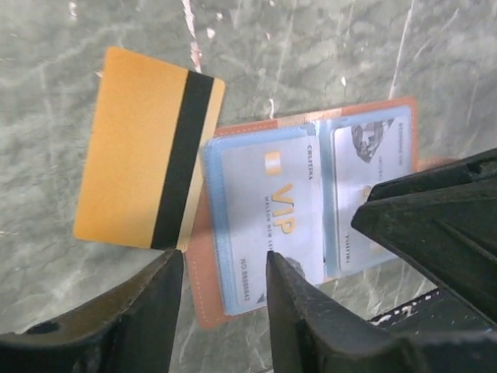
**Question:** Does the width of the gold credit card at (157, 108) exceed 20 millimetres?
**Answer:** Yes.

